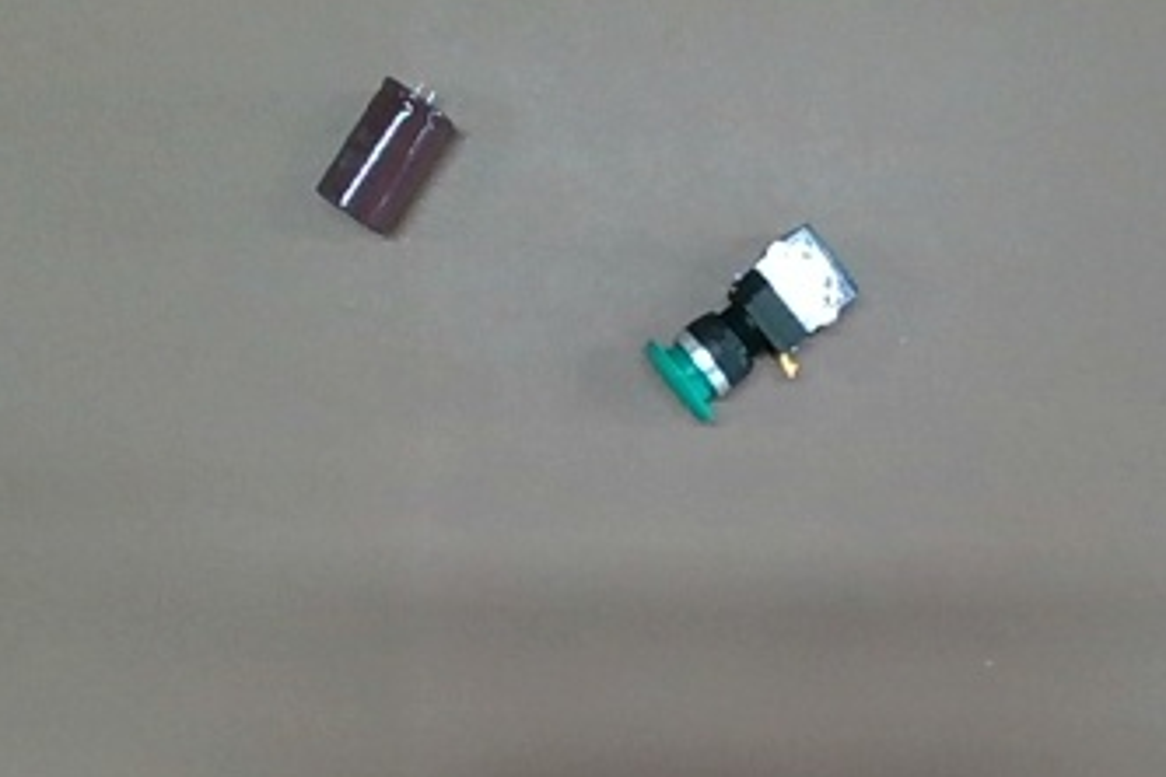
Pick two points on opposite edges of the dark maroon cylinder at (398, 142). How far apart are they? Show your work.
Real size ≈ 5.3 cm
Opposite edges: (351, 213), (431, 93)
Size in the image = √((431 - 351)² + (213 - 93)²) = 144 px
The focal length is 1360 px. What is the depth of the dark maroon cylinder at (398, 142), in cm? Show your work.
Depth = focal length × real size / size in the image = 1360 × 5.3 / 144 = 50.1 cm
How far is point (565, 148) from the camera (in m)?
0.53
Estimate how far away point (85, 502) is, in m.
0.55
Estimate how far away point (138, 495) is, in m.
0.55
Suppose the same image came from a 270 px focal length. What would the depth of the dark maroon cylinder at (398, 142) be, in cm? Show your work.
Depth = focal length × real size / size in the image = 270 × 5.3 / 144 = 9.9 cm
